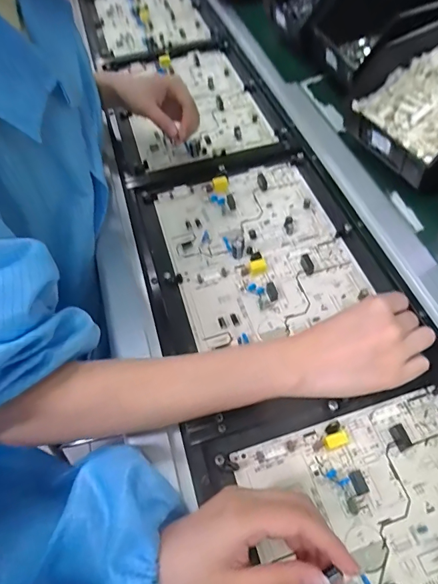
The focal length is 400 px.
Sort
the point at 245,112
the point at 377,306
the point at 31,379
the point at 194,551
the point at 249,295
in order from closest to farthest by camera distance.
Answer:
1. the point at 194,551
2. the point at 31,379
3. the point at 377,306
4. the point at 249,295
5. the point at 245,112

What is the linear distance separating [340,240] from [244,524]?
33.0 centimetres

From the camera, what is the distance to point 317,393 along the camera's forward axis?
31.6 centimetres

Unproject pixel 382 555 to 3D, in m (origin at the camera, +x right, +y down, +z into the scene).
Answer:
(0.123, 0.199, 0.298)

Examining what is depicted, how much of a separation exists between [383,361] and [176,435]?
0.185 meters

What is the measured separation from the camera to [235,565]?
0.790ft

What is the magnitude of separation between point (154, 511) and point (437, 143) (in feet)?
1.505

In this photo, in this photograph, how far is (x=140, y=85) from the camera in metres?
0.496

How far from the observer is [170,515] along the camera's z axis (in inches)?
10.96

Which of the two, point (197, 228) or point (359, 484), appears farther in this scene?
point (197, 228)

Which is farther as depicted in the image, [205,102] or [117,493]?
[205,102]

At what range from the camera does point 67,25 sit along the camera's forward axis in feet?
1.143

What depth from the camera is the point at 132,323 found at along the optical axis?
1.535 ft

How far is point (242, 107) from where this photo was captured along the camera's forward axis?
619mm

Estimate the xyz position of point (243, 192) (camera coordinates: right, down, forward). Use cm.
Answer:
(3.3, -13.1, 51.8)

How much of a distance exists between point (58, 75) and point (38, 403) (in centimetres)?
25.0

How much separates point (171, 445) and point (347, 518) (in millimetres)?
154

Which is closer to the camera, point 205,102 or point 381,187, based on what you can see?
point 381,187

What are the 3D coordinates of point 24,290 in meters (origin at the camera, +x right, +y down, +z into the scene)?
(-0.131, -0.001, 0.270)

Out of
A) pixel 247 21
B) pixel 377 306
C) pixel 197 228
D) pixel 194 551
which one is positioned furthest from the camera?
pixel 247 21

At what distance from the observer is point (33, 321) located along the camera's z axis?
0.879ft

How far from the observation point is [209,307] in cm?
42.6

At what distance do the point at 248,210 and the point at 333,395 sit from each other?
0.264 metres
